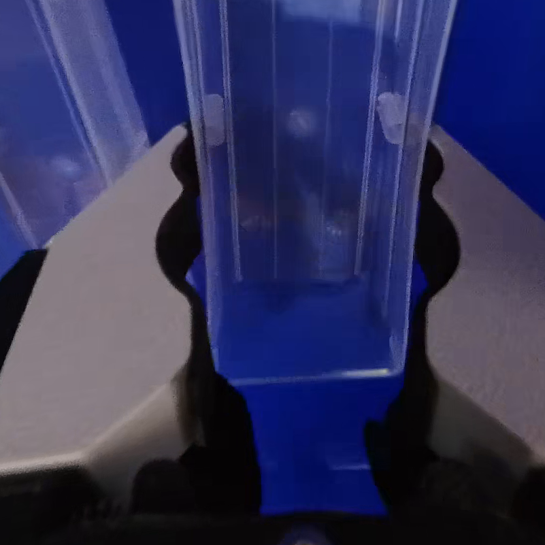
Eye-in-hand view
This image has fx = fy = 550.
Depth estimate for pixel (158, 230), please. Roughly 0.097 metres.
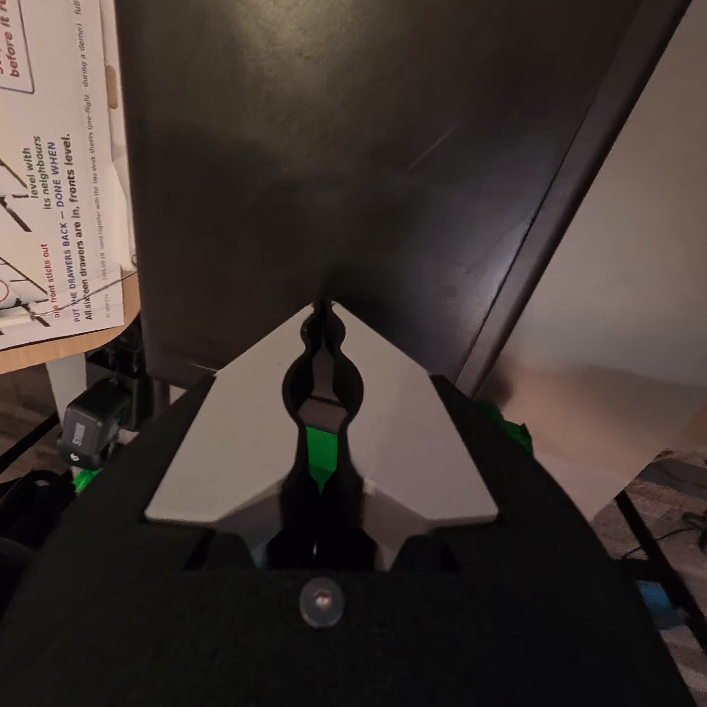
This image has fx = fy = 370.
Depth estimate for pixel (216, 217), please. Roughly 0.138 metres.
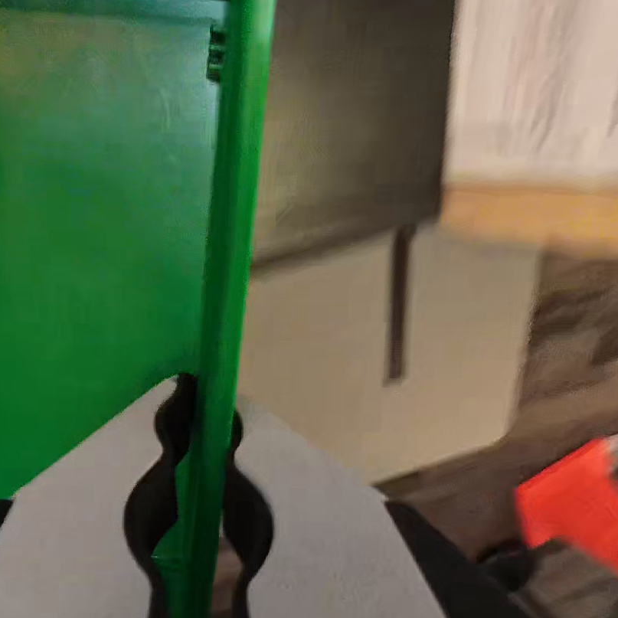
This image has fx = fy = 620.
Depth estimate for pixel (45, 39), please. Roughly 0.177 metres.
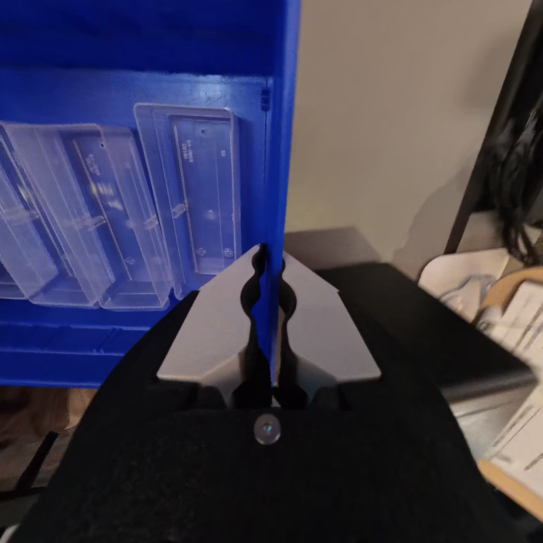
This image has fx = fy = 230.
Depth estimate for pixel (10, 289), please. Roughly 0.210 metres.
